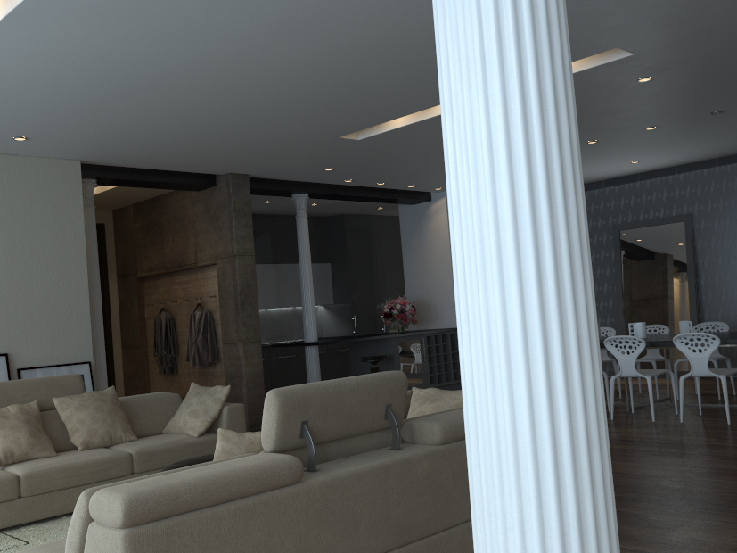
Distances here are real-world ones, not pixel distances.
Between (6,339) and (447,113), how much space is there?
23.7ft

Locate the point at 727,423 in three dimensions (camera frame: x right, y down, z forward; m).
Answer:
(3.22, 1.32, 7.05)

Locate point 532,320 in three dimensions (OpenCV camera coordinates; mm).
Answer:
(189, 51, 910)

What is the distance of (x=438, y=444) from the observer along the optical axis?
12.0 feet

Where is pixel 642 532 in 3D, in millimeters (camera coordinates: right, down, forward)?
(1405, 1307, 4018)

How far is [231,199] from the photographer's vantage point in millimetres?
9188

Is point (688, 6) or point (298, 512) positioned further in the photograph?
point (688, 6)

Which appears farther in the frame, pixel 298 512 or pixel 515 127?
pixel 298 512

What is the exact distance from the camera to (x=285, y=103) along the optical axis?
649 centimetres

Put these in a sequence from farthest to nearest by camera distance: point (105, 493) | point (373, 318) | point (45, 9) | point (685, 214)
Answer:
point (373, 318) > point (685, 214) > point (45, 9) > point (105, 493)

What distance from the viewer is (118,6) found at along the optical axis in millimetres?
4333

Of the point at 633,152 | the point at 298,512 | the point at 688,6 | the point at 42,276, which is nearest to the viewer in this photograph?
the point at 298,512

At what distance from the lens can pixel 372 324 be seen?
13.8 metres

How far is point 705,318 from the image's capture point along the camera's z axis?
35.9 feet

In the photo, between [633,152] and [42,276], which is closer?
[42,276]

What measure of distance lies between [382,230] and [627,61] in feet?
27.2

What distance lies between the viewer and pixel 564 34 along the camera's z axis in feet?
3.17

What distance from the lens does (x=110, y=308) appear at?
36.5ft

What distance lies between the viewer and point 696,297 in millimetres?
10914

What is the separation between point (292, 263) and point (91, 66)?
8.05 meters

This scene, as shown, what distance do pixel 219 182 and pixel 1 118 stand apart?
129 inches

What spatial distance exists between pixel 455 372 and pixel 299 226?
3.38 meters

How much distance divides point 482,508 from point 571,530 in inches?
4.3
